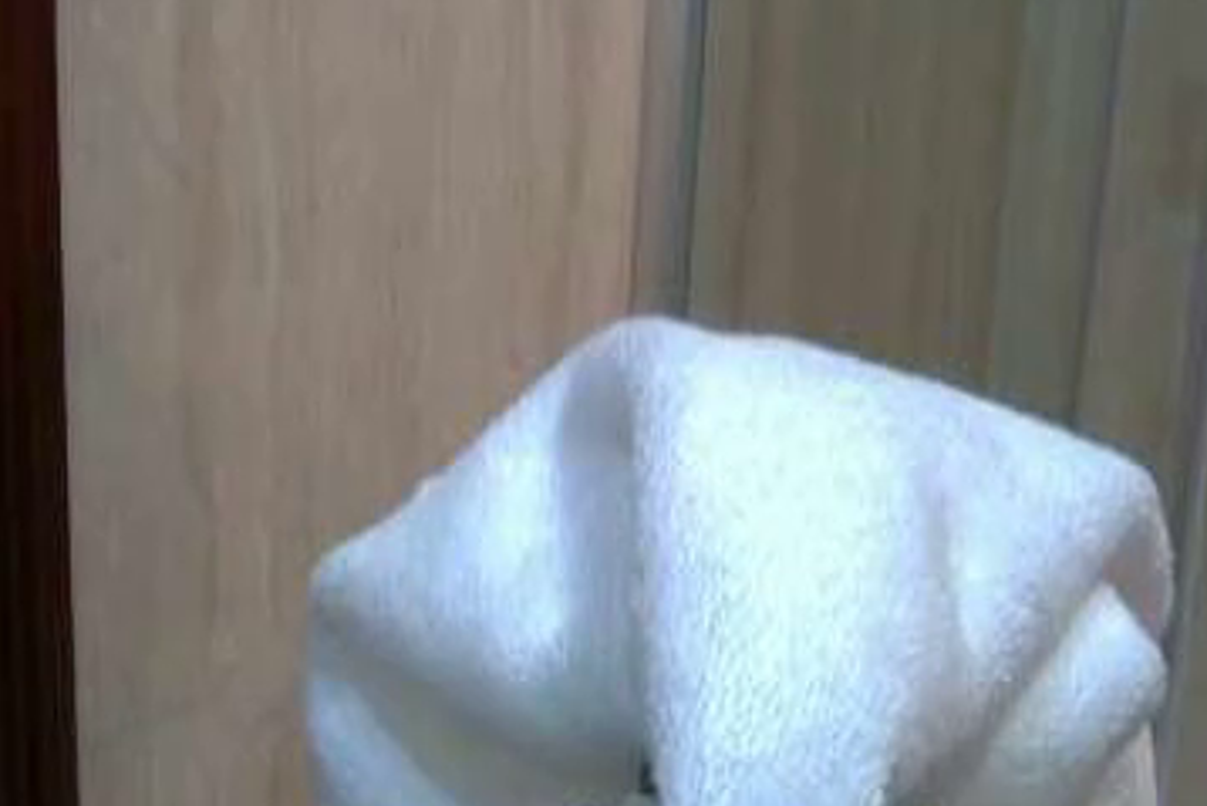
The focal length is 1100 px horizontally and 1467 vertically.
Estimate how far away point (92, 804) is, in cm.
63.7
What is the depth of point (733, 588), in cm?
18.0
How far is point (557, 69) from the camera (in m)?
0.840
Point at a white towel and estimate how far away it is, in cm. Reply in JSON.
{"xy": [780, 571], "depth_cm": 18.2}
